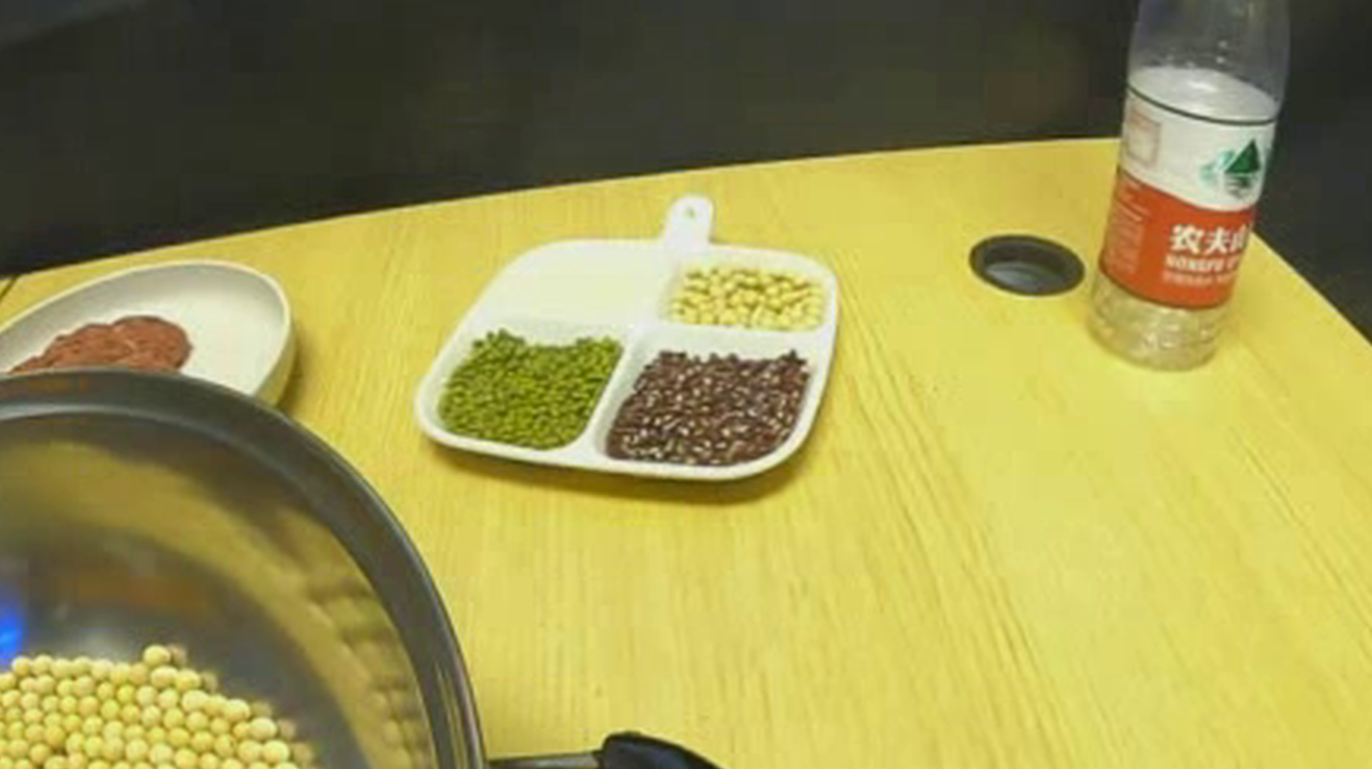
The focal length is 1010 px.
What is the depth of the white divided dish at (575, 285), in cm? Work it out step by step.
True span ≈ 16.2 cm
Edges: (467, 312), (830, 357)
Span in pixels = √((830 - 467)² + (357 - 312)²) = 366 px
Depth = focal length × true span / span in pixels = 1010 × 16.2 / 366 = 44.7 cm
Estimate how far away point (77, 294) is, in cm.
50.0
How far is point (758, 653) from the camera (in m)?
0.301
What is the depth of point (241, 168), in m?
0.587
